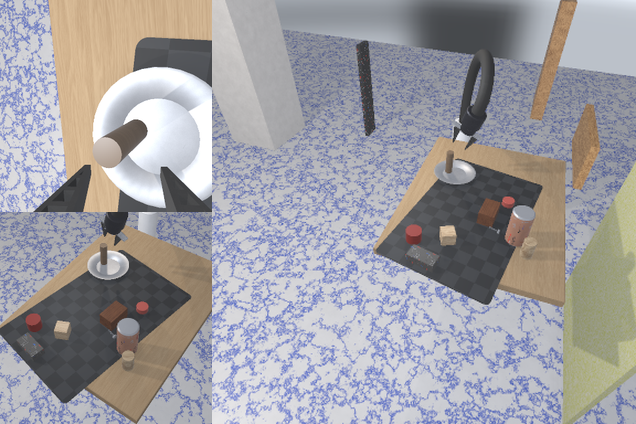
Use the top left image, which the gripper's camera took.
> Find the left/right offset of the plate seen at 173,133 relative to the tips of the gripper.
The lateral move that lines the hand up with the plate seen at 173,133 is 5.5 centimeters to the right.
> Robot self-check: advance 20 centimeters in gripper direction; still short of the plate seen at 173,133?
Nope.
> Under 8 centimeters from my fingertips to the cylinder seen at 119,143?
Yep.
